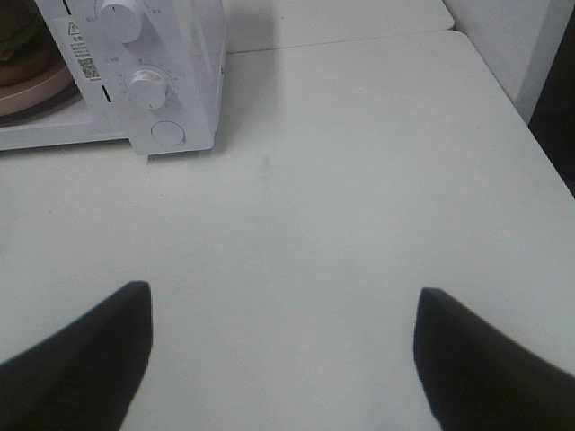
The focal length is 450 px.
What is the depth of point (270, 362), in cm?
36.8
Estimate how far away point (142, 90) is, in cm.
44.0
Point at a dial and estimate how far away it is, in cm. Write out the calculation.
Pixel: (148, 87)
Edge pixels: (142, 107), (154, 71)
Size in the image = sqrt((154 - 142)**2 + (107 - 71)**2) = 38 px
True size ~ 3.8 cm
Depth = focal length * true size / size in the image = 450 * 3.8 / 38 = 45.0 cm
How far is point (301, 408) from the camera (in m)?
0.342
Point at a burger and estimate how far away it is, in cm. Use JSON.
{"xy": [27, 45], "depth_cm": 56.7}
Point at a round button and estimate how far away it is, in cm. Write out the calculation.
Pixel: (168, 134)
Edge pixels: (152, 133), (184, 133)
Size in the image = 184 - 152 = 32 px
True size ~ 3.5 cm
Depth = focal length * true size / size in the image = 450 * 3.5 / 32 = 49.2 cm
